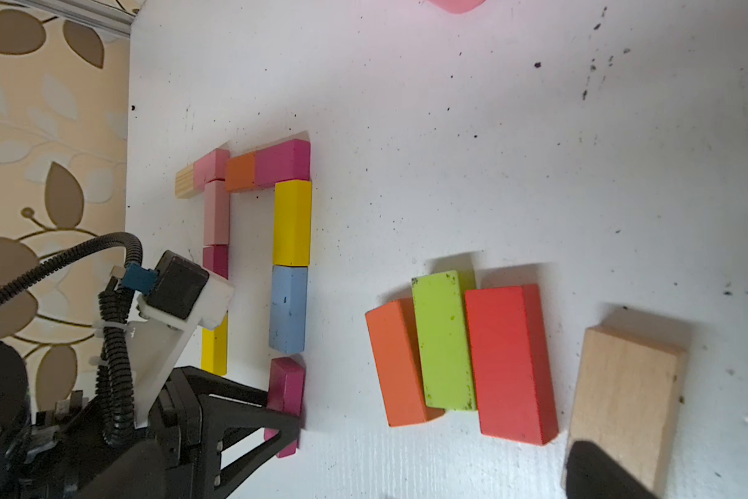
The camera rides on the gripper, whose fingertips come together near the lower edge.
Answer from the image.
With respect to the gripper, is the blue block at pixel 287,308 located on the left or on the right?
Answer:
Left
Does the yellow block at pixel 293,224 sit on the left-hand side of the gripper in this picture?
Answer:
Yes
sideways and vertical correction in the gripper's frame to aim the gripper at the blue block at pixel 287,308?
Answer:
Left: 5.4 cm; down: 9.3 cm
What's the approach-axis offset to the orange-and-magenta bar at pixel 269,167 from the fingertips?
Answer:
25.0 cm
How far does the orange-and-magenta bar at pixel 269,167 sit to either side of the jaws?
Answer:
Left: 7.3 cm
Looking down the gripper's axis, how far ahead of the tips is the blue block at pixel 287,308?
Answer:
18.5 cm
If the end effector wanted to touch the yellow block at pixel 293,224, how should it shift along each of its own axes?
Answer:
Left: 5.0 cm; down: 4.2 cm; forward: 21.1 cm
